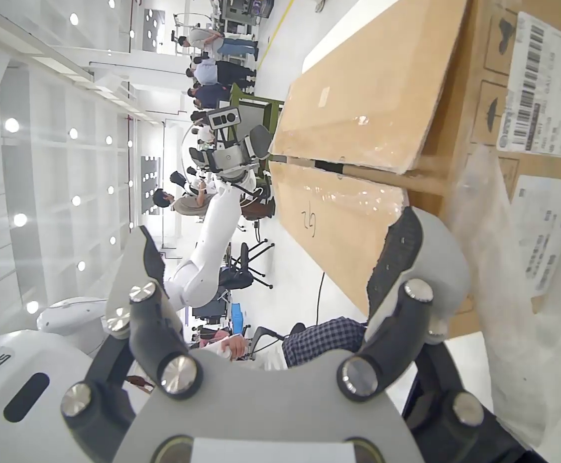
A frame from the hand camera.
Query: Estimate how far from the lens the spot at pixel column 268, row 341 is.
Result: 50.0 inches
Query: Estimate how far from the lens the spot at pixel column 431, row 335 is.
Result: 3.0 inches
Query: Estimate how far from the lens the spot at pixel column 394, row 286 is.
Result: 3.2 inches
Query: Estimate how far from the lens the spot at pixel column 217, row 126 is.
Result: 18.2 inches
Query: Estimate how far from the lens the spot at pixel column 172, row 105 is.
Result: 222.0 inches
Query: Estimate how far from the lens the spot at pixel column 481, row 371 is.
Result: 10.5 inches
